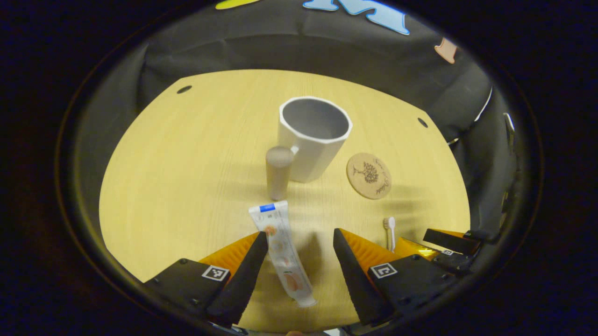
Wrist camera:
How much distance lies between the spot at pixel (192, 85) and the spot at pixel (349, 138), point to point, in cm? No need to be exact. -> 62 cm
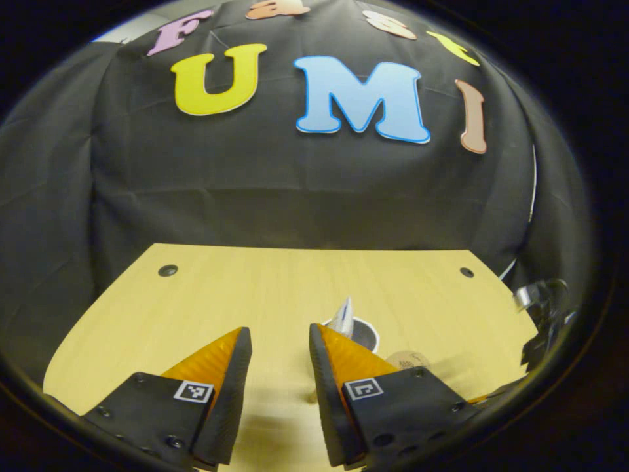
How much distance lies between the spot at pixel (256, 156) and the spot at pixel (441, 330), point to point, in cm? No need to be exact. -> 74 cm
